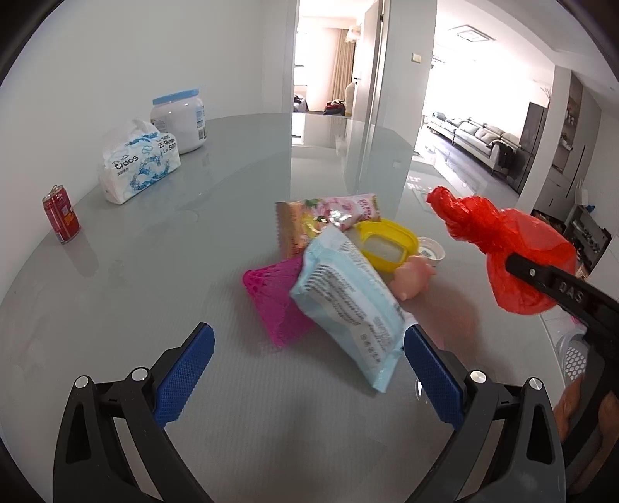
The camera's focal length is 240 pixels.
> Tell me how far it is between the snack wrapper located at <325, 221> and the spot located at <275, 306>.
About 7.7 centimeters
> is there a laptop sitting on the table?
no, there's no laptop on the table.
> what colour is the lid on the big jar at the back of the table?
blue
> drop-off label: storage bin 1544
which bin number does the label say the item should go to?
bin 1544
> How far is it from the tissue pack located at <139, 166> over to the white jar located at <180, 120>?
About 18.6 centimeters
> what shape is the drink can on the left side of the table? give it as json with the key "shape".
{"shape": "cylinder"}
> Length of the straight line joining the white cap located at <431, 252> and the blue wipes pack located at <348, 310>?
About 17.3 centimeters
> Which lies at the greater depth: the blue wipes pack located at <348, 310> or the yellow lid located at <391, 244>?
The yellow lid
